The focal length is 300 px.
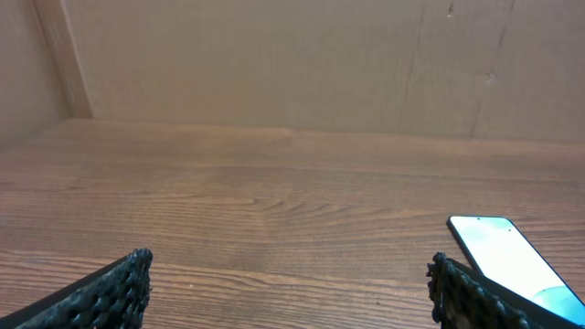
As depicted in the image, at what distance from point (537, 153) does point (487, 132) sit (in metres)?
0.09

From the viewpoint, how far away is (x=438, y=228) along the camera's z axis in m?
0.36

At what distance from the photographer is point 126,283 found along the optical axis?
88mm

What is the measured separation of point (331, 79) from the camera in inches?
22.49

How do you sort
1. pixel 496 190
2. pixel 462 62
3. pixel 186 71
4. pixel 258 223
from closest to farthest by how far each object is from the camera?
pixel 258 223, pixel 496 190, pixel 462 62, pixel 186 71

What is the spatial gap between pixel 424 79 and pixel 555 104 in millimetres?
257

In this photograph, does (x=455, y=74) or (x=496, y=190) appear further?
(x=455, y=74)

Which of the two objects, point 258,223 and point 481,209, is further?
point 481,209

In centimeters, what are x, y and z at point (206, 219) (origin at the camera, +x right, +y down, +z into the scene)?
(-10.9, 6.9, 37.3)

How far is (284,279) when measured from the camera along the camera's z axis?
0.973ft

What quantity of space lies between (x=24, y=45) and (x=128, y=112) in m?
0.21

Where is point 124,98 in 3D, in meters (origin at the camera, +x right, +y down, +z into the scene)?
(-0.359, -0.142, 0.629)

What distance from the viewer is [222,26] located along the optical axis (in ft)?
1.77

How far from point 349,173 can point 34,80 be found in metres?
0.65

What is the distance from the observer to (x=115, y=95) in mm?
628

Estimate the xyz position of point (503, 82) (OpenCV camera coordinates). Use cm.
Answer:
(39.2, -15.4, 54.9)

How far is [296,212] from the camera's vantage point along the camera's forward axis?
38.6 centimetres

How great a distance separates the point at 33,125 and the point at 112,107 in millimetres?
151

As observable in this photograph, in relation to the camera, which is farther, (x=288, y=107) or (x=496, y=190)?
(x=288, y=107)

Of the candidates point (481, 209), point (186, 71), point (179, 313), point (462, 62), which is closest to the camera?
point (179, 313)

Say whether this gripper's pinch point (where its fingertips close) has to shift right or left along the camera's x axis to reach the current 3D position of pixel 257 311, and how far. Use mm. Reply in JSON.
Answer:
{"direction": "left", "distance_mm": 31}

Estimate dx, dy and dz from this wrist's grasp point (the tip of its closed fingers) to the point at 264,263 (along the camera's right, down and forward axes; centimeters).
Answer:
(-2.9, 7.0, 21.7)

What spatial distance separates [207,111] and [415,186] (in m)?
0.43

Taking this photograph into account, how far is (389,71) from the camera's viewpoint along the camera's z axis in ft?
1.82

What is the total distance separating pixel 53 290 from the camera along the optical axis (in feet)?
0.93

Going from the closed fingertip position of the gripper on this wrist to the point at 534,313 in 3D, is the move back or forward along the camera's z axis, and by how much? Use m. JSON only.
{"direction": "back", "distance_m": 0.033}

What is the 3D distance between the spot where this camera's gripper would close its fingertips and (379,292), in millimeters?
223
